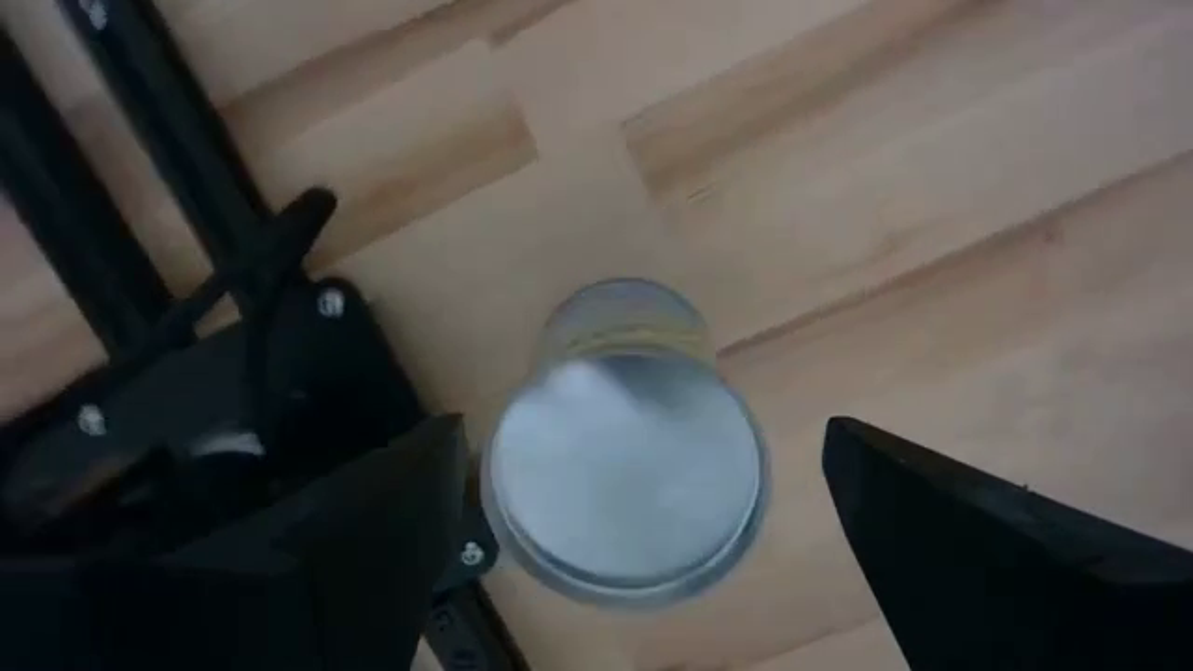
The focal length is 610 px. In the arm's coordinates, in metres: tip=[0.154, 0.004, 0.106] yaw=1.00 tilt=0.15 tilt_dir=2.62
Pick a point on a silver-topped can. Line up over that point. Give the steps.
Silver-topped can: pixel (625, 465)
Where the gripper would land: (647, 404)
Gap right in the picture ≈ -0.005 m
Gap up in the picture ≈ -0.015 m
Picture right, in the arm's axes = (cos(yaw), sin(yaw)) = (cos(1.00), sin(1.00)) = (0.540, 0.841)
Picture up, in the arm's axes = (-sin(yaw), cos(yaw)) = (-0.841, 0.540)
Move = gap right * picture right + gap up * picture up = -0.005 * (0.540, 0.841) + (-0.015) * (-0.841, 0.540) = (0.010, -0.012) m
New position = tip + move = (0.154, 0.004) + (0.010, -0.012) = (0.164, -0.008) m
Distance to move = sqrt(0.010^2 + (-0.012)^2) = 0.016 m
Lined up to begin with (within 0.02 m)? 0.016 < 0.02, so yes
